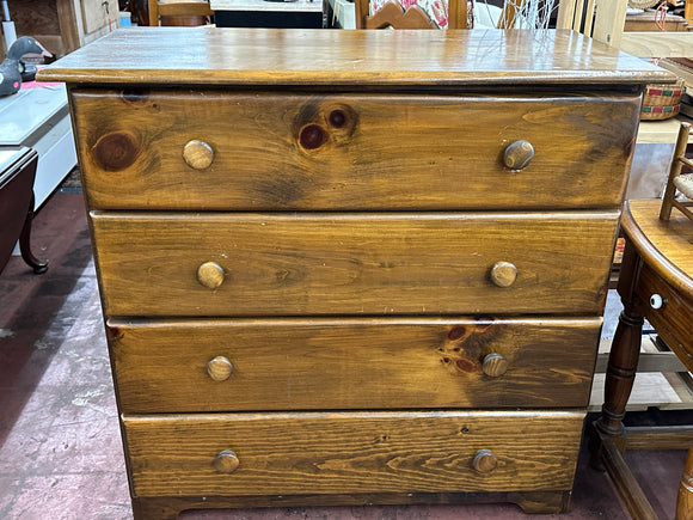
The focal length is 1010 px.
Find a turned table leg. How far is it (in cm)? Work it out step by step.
Position in the image: (620, 371)
Edges: (608, 435), (633, 306)
Size in the image = √((633 − 608)² + (435 − 306)²) = 131 px
Physical size ≈ 23.9 cm
Distance = focal length × physical size ÷ size in the image = 1010 × 23.9 ÷ 131 = 184.3 cm
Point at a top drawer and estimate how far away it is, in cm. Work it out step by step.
Position in the image: (349, 148)
Edges: (81, 148), (631, 148)
Size in the image = 631 − 81 = 550 px
Physical size ≈ 82.0 cm
Distance = focal length × physical size ÷ size in the image = 1010 × 82.0 ÷ 550 = 150.6 cm
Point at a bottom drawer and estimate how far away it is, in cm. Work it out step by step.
Position in the image: (353, 454)
Edges: (130, 454), (578, 447)
Size in the image = √((578 − 130)² + (454 − 447)²) = 448 px
Physical size ≈ 77.6 cm
Distance = focal length × physical size ÷ size in the image = 1010 × 77.6 ÷ 448 = 174.9 cm
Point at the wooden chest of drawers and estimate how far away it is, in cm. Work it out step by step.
Position in the image: (353, 257)
Edges: (99, 267), (611, 248)
Size in the image = √((611 − 99)² + (267 − 248)²) = 512 px
Physical size ≈ 80.5 cm
Distance = focal length × physical size ÷ size in the image = 1010 × 80.5 ÷ 512 = 158.8 cm
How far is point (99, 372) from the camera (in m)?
2.282
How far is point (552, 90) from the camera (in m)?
1.486
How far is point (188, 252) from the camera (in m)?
1.564
